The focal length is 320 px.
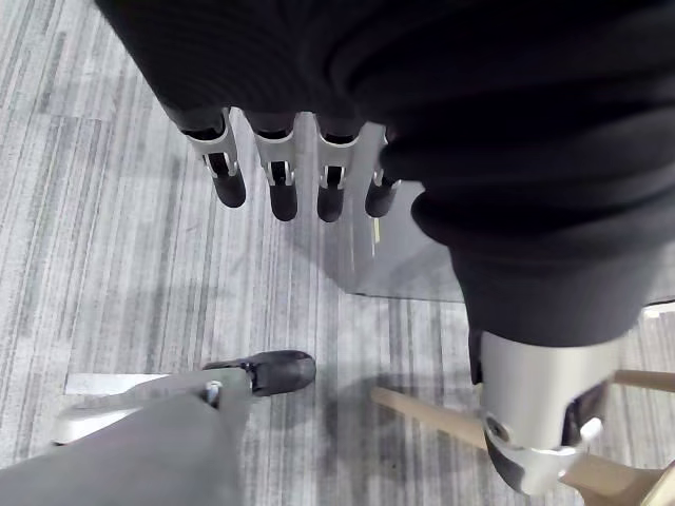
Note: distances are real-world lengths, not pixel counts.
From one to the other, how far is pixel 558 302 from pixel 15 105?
839mm

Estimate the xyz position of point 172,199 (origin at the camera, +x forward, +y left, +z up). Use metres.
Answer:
(0.568, 0.308, 0.114)

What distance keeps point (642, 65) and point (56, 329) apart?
0.681m

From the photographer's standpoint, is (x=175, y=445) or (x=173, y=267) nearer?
(x=175, y=445)

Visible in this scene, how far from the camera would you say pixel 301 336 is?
566 mm

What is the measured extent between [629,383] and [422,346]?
0.383m

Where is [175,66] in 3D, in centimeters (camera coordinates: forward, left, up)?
(6.5, 3.4, 4.0)

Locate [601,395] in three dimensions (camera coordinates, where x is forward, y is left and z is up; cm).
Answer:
(9.5, -7.7, -4.0)

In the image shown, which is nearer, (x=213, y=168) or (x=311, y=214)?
(x=213, y=168)

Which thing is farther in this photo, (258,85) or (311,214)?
(311,214)

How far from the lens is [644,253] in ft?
0.180

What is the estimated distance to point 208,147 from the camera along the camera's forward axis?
12.7 centimetres

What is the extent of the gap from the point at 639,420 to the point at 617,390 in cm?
7.5

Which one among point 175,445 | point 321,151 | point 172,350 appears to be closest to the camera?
point 321,151

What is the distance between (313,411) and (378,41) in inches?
22.86

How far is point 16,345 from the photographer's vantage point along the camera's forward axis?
0.481 meters

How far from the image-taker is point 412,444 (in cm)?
56.9

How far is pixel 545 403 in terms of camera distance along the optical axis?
9.8 centimetres

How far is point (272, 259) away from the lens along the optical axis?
581 millimetres

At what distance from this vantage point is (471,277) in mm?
77

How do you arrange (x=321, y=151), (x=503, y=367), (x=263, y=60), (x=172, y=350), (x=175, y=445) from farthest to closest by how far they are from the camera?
(x=172, y=350) > (x=175, y=445) > (x=321, y=151) > (x=503, y=367) > (x=263, y=60)

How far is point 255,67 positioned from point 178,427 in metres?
0.231

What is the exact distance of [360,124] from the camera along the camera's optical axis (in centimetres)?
9.7
